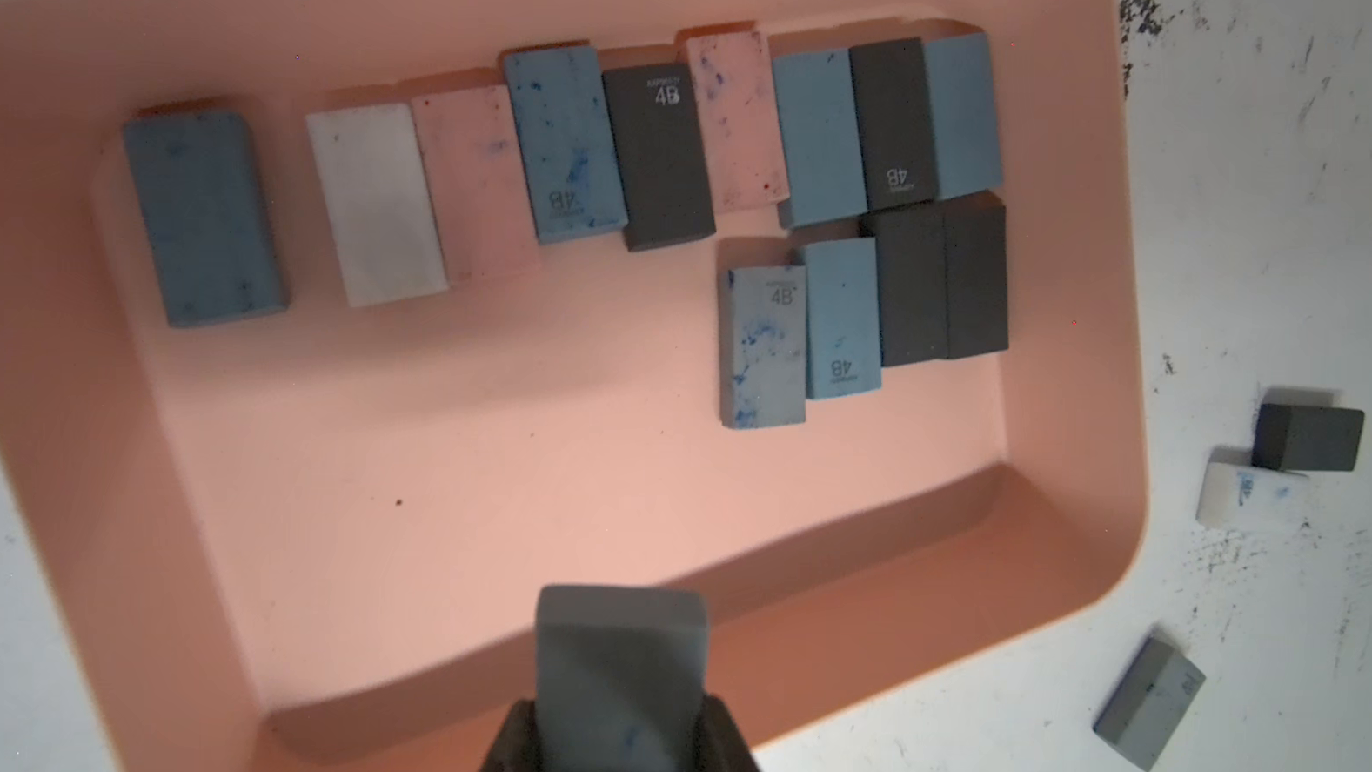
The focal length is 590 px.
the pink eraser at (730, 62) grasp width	2.3 centimeters
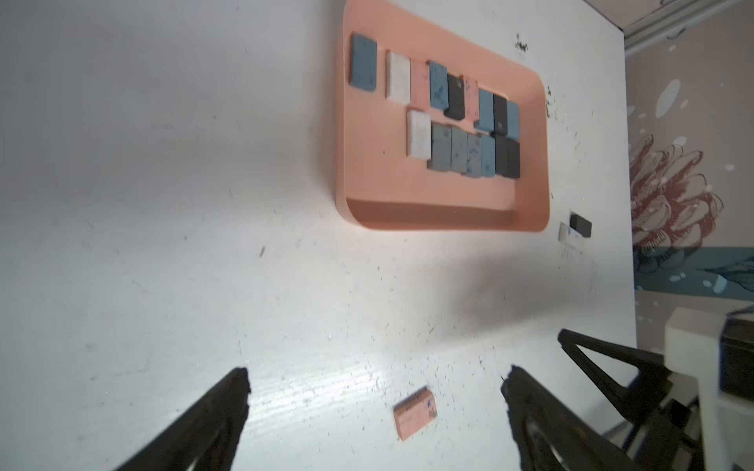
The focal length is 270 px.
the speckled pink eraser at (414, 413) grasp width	3.0 centimeters
